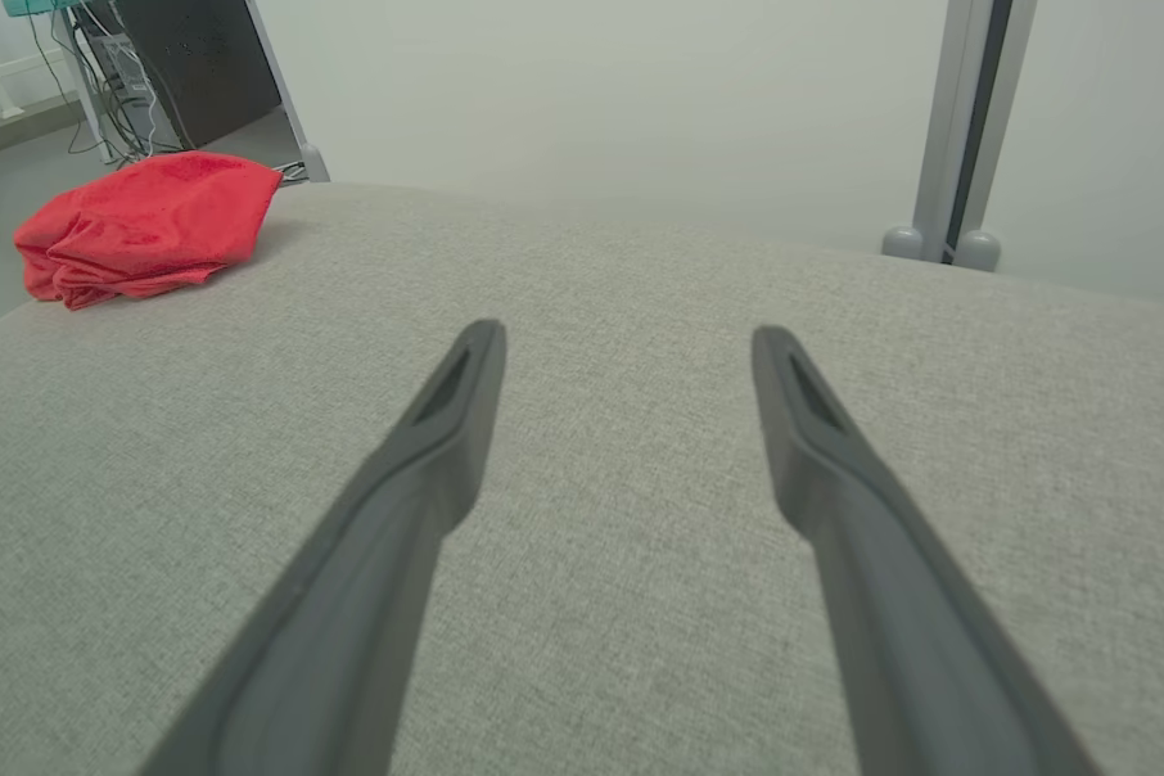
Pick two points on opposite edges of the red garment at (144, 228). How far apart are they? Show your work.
Physical size ~ 17.7 cm
Opposite edges: (25, 261), (272, 194)
Size in the image = sqrt((272 - 25)**2 + (261 - 194)**2) = 256 px
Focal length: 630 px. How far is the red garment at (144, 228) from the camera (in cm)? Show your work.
Distance from the camera = focal length * physical size / size in the image = 630 * 17.7 / 256 = 43.6 cm
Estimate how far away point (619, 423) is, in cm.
26.9
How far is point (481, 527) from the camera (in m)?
0.233
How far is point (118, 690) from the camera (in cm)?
20.1
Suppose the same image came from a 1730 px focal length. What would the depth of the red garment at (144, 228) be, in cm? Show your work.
Distance from the camera = focal length * physical size / size in the image = 1730 * 17.7 / 256 = 119.6 cm
